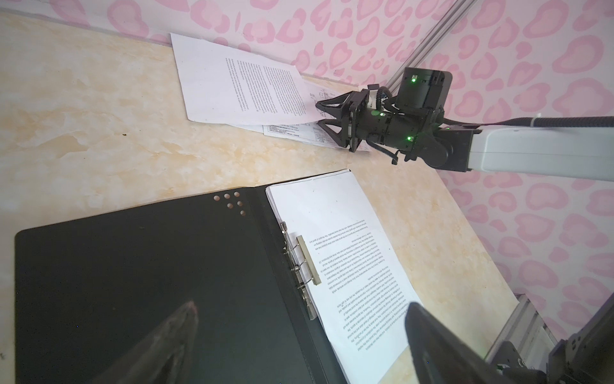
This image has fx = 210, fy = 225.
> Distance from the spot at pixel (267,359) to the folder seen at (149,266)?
about 16.8 cm
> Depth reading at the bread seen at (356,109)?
can't see any bread
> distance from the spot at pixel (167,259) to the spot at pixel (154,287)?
about 2.9 cm
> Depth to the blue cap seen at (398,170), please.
no blue cap in view
